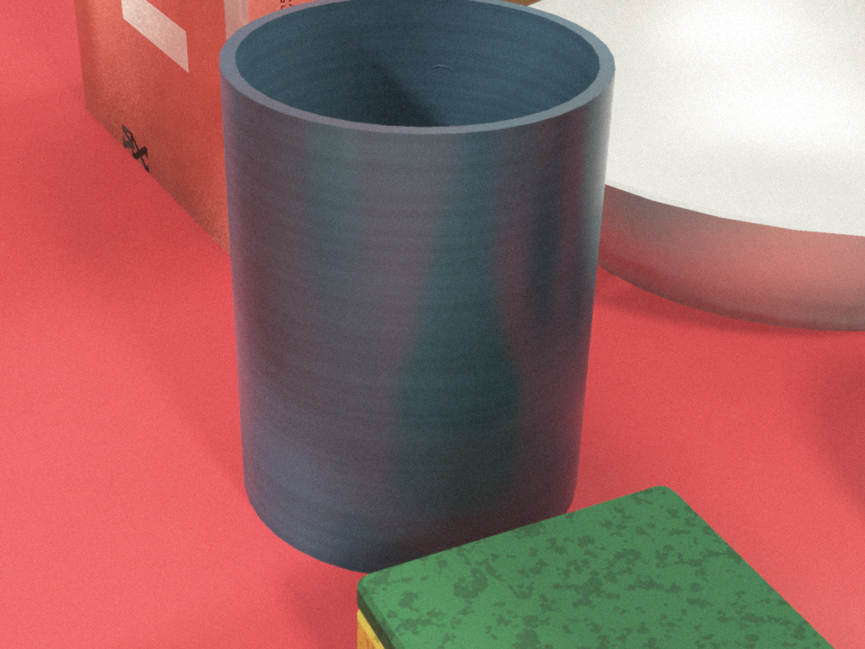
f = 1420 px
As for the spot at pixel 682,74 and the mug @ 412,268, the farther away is the spot at pixel 682,74.
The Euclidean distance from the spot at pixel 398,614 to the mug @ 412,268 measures 0.062 m.
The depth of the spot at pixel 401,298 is 0.261 m.
